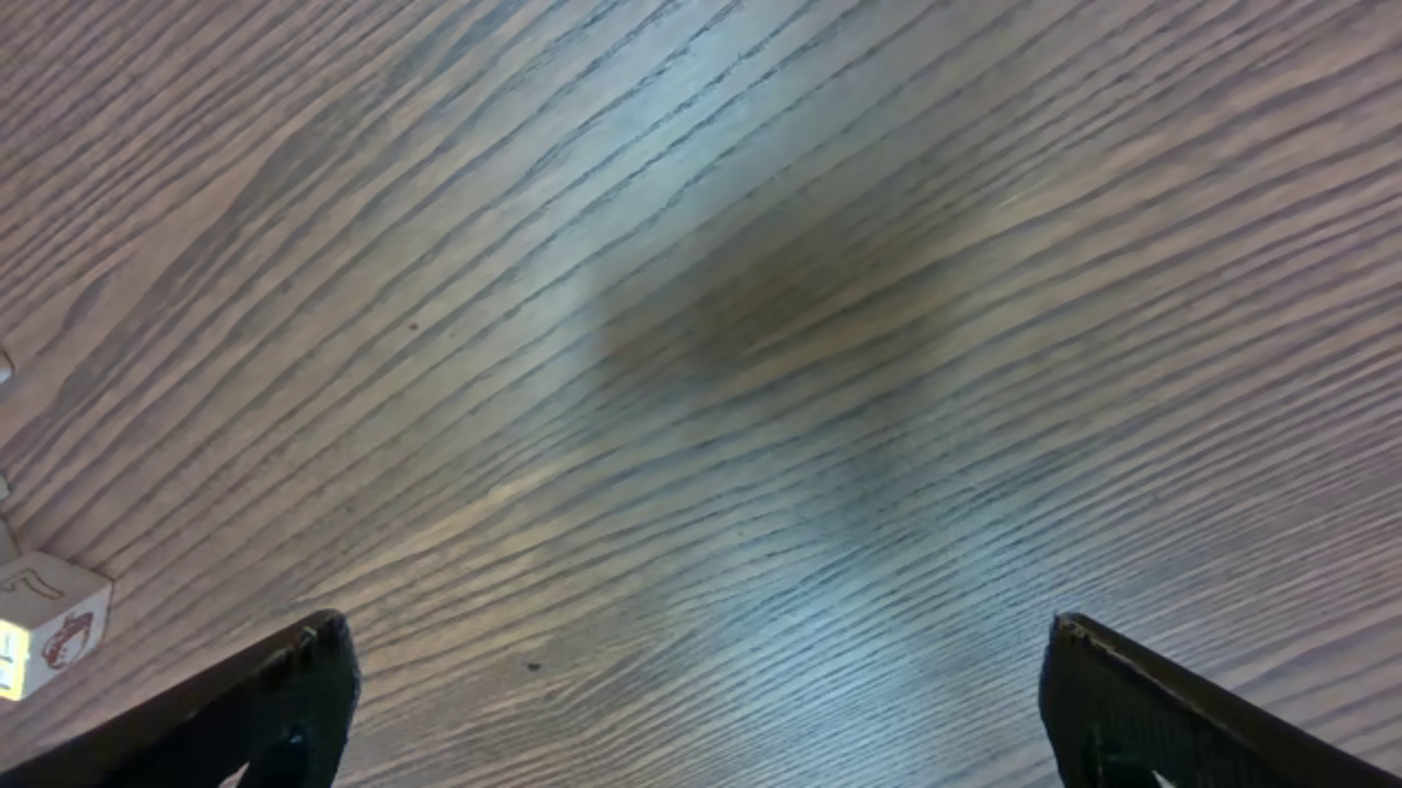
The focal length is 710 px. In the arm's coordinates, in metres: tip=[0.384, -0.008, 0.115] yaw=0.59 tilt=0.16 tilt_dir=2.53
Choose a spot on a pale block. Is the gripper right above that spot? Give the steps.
Pale block: at (55, 594)
Going straight down, the gripper lands at: (720, 394)
Gap right in the picture ~ -0.221 m
Gap up in the picture ~ -0.073 m
Picture right, in the arm's axes = (cos(yaw), sin(yaw)) = (cos(0.59), sin(0.59)) = (0.831, 0.556)
Picture up, in the arm's axes = (-sin(yaw), cos(yaw)) = (-0.556, 0.831)
Move = gap right * picture right + gap up * picture up = -0.221 * (0.831, 0.556) + (-0.073) * (-0.556, 0.831) = (-0.143, -0.184) m
Target = tip + move = (0.384, -0.008) + (-0.143, -0.184) = (0.241, -0.192) m
Distance to move = sqrt((-0.143)**2 + (-0.184)**2) = 0.233 m
Lined up (within 0.02 m)? 0.233 >= 0.02, so no
